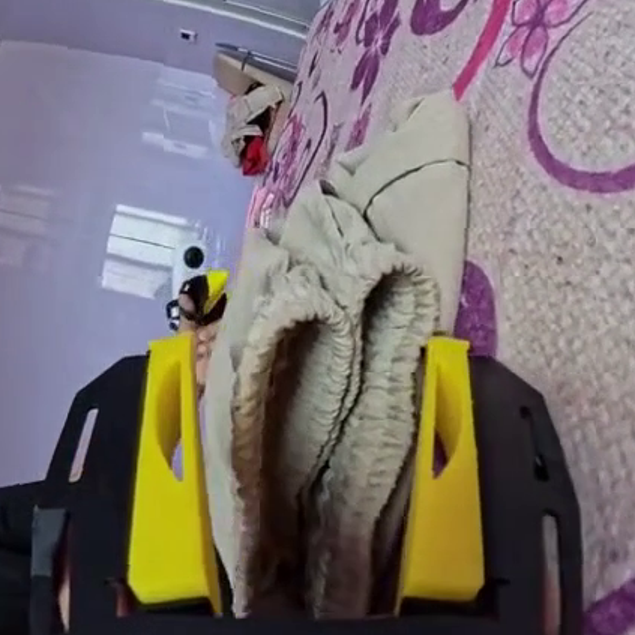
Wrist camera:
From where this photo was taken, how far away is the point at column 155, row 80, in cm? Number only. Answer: 228.7
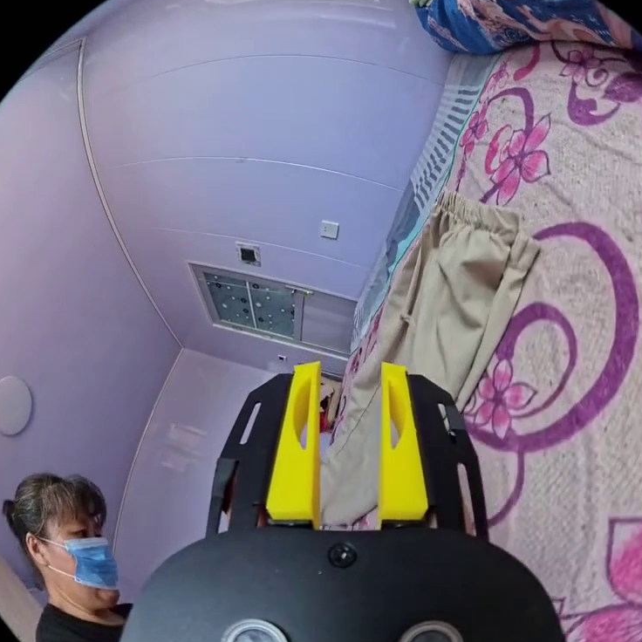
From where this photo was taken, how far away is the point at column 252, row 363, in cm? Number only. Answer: 276.6
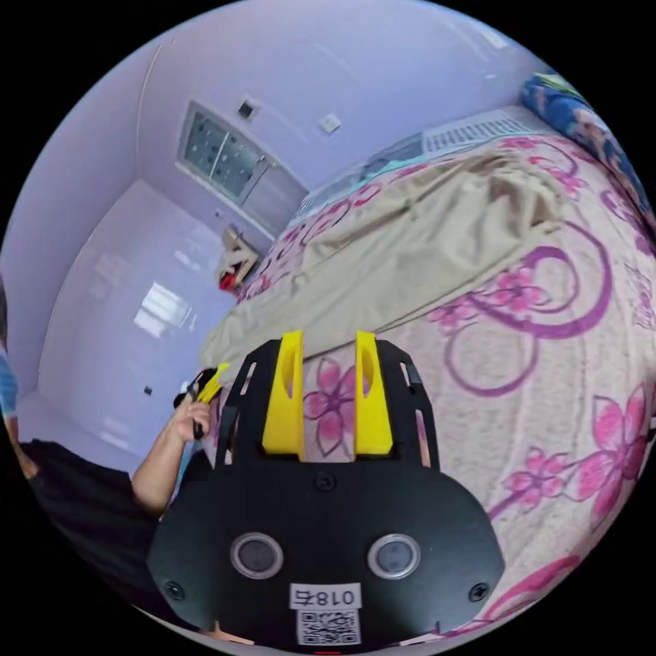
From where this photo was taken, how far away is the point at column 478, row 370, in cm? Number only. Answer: 12.9
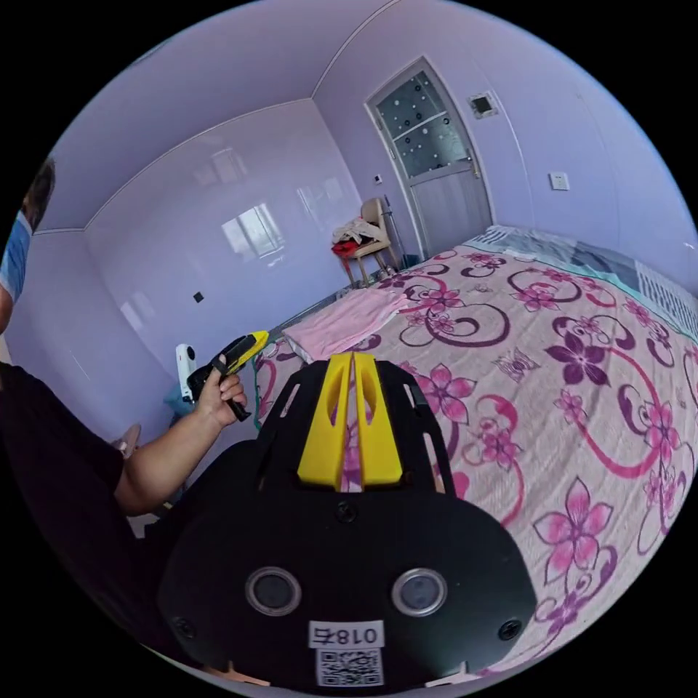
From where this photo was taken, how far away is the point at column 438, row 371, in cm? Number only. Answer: 33.0
